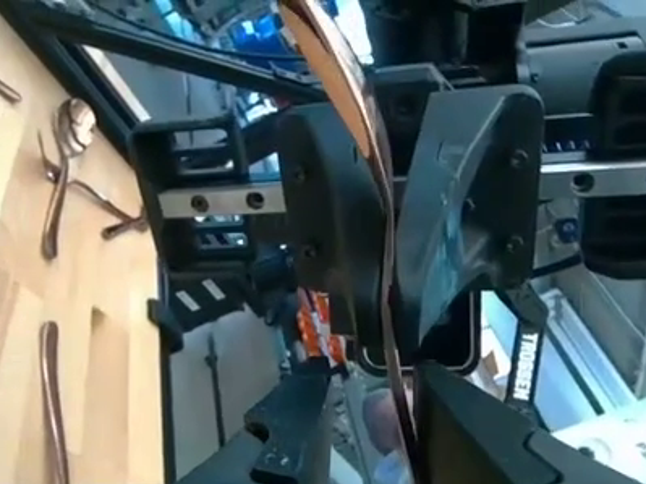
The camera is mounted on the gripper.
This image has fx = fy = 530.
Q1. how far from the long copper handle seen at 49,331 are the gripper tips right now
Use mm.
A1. 310 millimeters

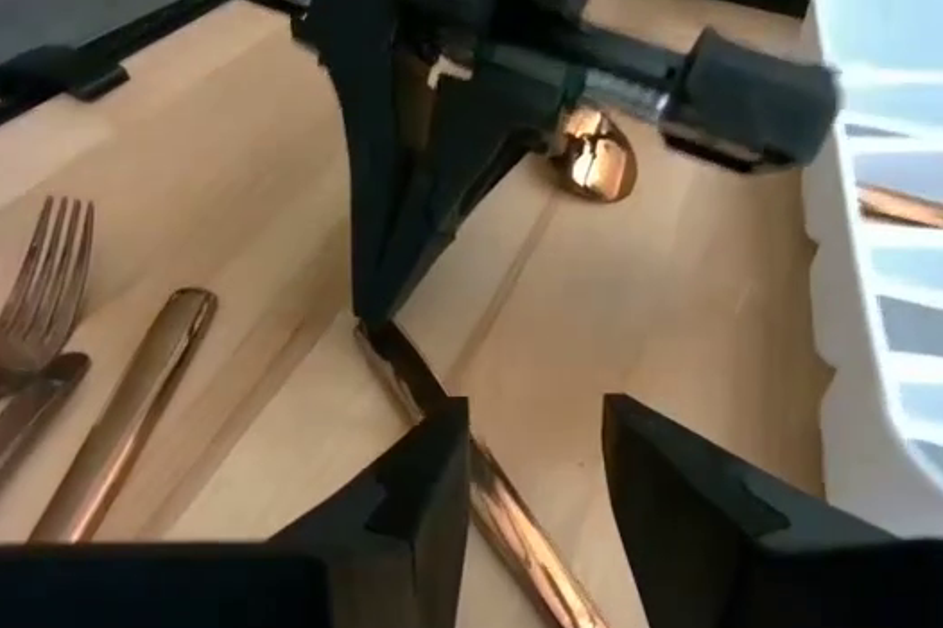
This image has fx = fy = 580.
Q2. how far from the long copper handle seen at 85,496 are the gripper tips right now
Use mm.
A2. 119 millimeters

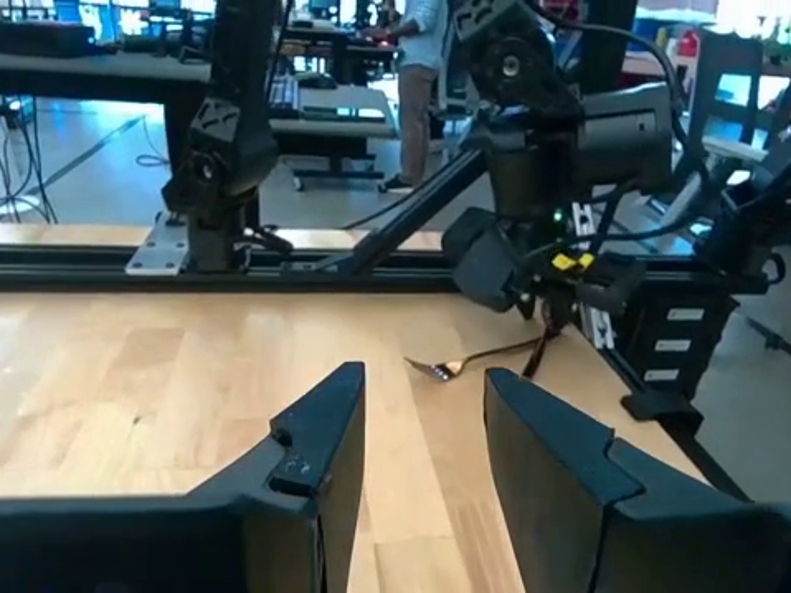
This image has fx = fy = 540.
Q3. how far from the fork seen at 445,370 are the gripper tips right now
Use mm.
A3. 347 millimeters

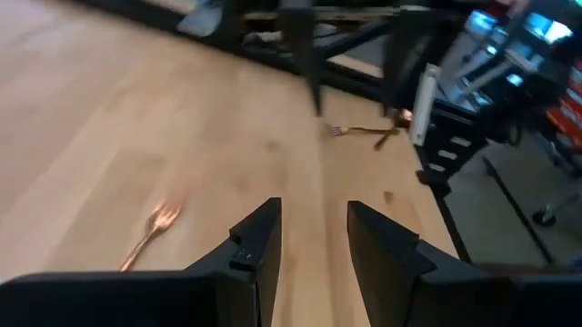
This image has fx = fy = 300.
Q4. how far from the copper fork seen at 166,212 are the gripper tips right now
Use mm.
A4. 224 millimeters

